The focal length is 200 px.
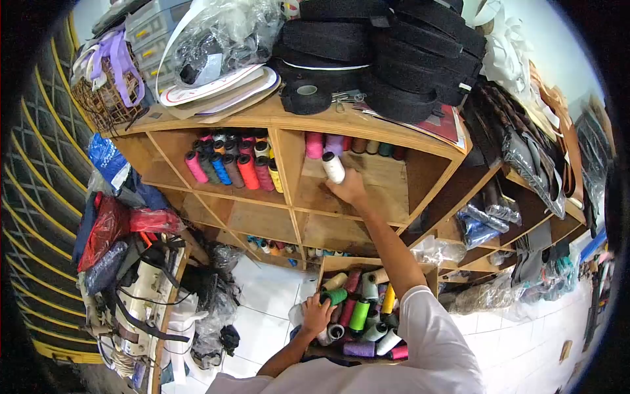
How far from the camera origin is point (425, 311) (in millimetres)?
254

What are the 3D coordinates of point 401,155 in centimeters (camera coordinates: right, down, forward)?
(28.5, -16.4, 59.2)

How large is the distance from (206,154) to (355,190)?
42.0 centimetres

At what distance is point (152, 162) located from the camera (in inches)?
26.09

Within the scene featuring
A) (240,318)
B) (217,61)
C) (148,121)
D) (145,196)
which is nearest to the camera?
(217,61)

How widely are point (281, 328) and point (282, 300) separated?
0.228 m

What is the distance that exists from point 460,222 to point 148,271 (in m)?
1.189

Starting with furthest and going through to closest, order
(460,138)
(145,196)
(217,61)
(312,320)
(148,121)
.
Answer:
(145,196) → (312,320) → (148,121) → (460,138) → (217,61)

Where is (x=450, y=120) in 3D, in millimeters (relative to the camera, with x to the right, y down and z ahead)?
(241, -151, 270)

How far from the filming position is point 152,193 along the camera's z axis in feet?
2.297

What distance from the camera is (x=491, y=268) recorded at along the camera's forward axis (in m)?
0.728

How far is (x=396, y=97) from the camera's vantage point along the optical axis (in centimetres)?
26.2

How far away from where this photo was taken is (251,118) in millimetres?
296

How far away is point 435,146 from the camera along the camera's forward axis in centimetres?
27.5

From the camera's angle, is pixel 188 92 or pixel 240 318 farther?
pixel 240 318

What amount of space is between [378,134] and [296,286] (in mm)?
1360

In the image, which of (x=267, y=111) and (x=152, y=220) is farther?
(x=152, y=220)

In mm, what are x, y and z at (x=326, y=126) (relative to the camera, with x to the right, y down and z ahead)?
(21, -123, 293)

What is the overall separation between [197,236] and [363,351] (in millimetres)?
1196

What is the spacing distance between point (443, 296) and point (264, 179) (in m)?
1.528

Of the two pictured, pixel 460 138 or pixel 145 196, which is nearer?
pixel 460 138

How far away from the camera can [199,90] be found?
9.72 inches

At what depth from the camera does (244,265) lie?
1.513 meters
